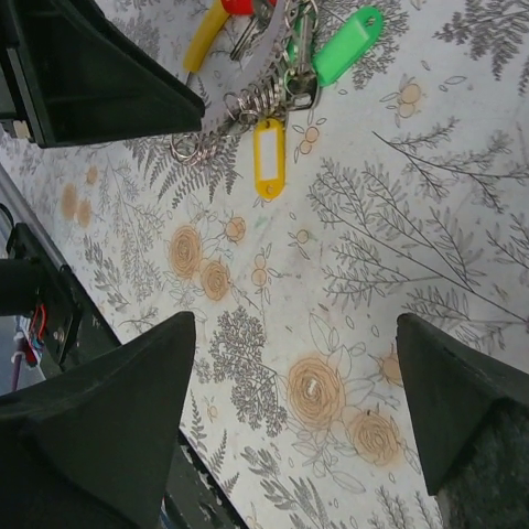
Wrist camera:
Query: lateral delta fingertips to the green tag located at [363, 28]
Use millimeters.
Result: Right: 34 mm
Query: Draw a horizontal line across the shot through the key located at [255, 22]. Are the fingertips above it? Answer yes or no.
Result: No
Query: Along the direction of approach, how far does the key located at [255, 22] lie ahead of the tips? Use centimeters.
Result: 21.9 cm
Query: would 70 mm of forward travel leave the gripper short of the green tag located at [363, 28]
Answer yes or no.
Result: Yes
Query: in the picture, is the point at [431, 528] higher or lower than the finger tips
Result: Lower
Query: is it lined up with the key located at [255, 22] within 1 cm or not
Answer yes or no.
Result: No
